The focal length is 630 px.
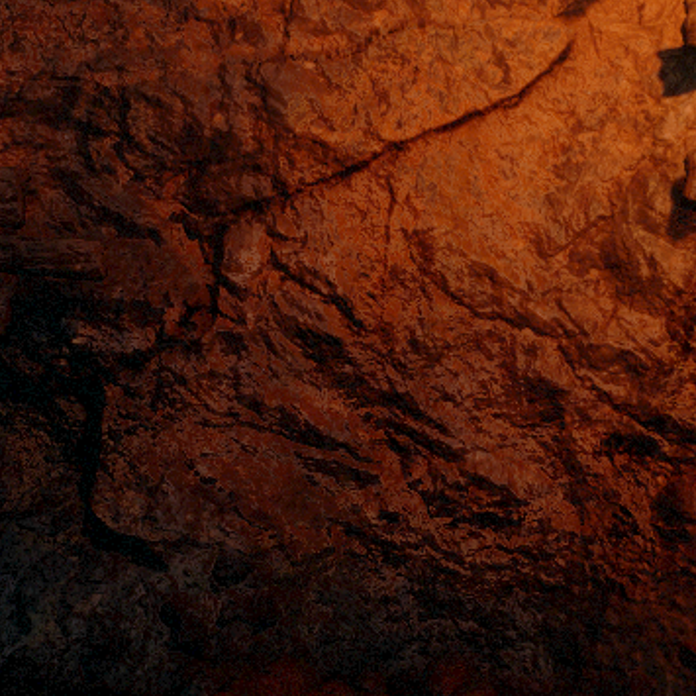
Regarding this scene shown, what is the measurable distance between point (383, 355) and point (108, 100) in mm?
1734

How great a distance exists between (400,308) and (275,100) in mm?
1144

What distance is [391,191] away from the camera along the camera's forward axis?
2966mm

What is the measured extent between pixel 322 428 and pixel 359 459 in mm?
230

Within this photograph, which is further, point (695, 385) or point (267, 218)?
point (267, 218)

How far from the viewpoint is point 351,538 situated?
9.43 ft

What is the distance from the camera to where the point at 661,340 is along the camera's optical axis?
267 centimetres

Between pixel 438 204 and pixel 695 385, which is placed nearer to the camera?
pixel 695 385

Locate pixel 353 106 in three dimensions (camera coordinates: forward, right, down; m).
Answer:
(3.16, 0.05, -1.09)

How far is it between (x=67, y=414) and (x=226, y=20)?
2.02m

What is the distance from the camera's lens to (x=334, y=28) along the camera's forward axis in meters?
3.30

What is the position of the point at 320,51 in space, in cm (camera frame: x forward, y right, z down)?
(326, -10, -135)

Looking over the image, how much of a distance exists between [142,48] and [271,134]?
0.75 metres

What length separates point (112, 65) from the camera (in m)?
3.36

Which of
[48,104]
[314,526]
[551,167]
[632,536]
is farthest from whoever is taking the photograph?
[48,104]

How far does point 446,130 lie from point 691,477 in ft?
6.37

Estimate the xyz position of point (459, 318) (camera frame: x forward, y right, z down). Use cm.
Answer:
(298, 54, -12)

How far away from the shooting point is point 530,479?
281cm

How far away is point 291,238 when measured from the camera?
303cm

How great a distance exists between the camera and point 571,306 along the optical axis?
2915 mm

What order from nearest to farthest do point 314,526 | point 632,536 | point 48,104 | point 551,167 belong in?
1. point 632,536
2. point 314,526
3. point 551,167
4. point 48,104

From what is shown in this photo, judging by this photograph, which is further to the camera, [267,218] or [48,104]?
[48,104]

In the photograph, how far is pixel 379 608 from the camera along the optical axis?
2.76 m
